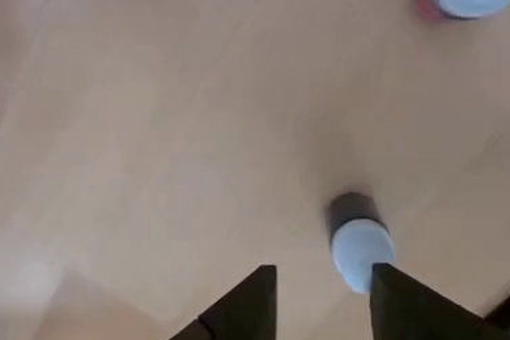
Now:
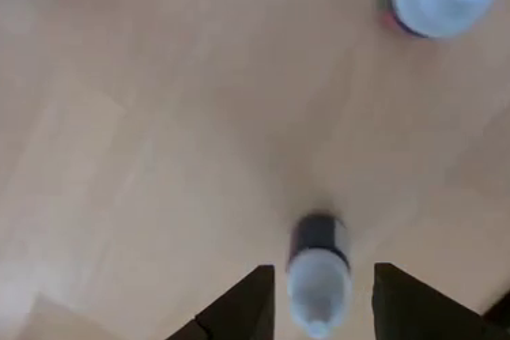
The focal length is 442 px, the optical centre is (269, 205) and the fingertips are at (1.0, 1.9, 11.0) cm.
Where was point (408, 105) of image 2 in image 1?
[438, 90]
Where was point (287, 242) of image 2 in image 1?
[322, 219]
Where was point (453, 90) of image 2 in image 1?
[480, 77]
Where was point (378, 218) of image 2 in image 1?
[408, 199]
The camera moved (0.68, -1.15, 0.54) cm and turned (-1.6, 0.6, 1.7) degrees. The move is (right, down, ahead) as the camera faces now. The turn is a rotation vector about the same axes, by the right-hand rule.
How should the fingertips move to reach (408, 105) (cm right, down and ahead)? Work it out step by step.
In image 1: (438, 90)
Lens distortion: small
With the camera's turn undone = (438, 90) rotated by (1.6, -0.6, -1.7) degrees = (430, 72)
Shift in y = 72 - 105 = -33 px
Pixels from centre = 72 - 205 = -133 px
Depth = (focal length × move down - pixels from centre × move ahead) / shift = (442 × (-1.15) - (-133) × 0.54) / (-33) = (-508.3 - (-71.82)) / (-33) = -436.48 / (-33) = 13.2 cm
Right of the camera = (x - centre x) × depth / focal length = (408 - 269) × 13.2 / 442 = 4.2 cm
Down from the camera = (y - centre y) × depth / focal length = (105 - 205) × 13.2 / 442 = -3.0 cm
From the fingertips = (right, down, depth) - fingertips = (4.2, -3.0, 13.2) - (1.0, 1.9, 11.0) = (3.2, -4.9, 2.2) cm
If I closed now, would that point be between the fingertips? no
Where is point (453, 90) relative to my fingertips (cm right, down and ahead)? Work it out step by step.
In image 1: (480, 77)
Lens distortion: small
With the camera's turn undone = (480, 77) rotated by (1.6, -0.6, -1.7) degrees = (472, 58)
Shift in y = 58 - 90 = -32 px
Pixels from centre = 58 - 205 = -147 px
Depth = (focal length × move down - pixels from centre × move ahead) / shift = (442 × (-1.15) - (-147) × 0.54) / (-32) = (-508.3 - (-79.38)) / (-32) = -428.92 / (-32) = 13.4 cm
Right of the camera = (x - centre x) × depth / focal length = (453 - 269) × 13.4 / 442 = 5.6 cm
Down from the camera = (y - centre y) × depth / focal length = (90 - 205) × 13.4 / 442 = -3.5 cm
From the fingertips = (right, down, depth) - fingertips = (5.6, -3.5, 13.4) - (1.0, 1.9, 11.0) = (4.6, -5.4, 2.4) cm
If I closed now, would that point be between the fingertips? no
